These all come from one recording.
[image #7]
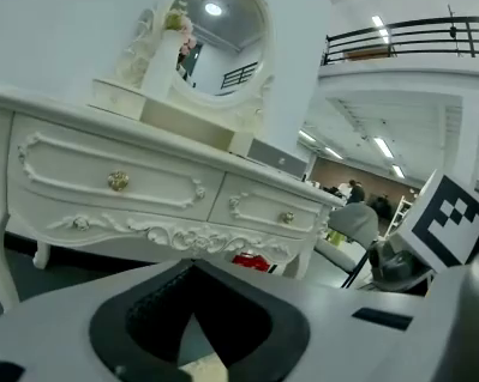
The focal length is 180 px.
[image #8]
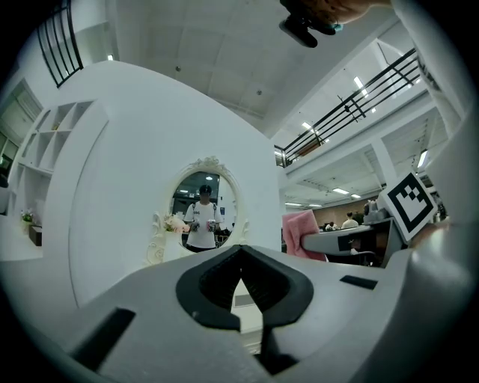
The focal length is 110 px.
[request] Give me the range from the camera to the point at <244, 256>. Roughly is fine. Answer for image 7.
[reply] 92 cm
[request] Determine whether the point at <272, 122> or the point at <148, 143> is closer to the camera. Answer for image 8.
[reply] The point at <148, 143>
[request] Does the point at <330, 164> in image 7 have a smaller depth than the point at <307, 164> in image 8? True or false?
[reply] False
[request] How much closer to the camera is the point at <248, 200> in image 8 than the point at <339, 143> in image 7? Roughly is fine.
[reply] 431 cm
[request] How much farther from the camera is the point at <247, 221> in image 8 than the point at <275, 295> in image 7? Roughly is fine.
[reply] 70 cm
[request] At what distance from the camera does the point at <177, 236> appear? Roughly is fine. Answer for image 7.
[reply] 36 cm
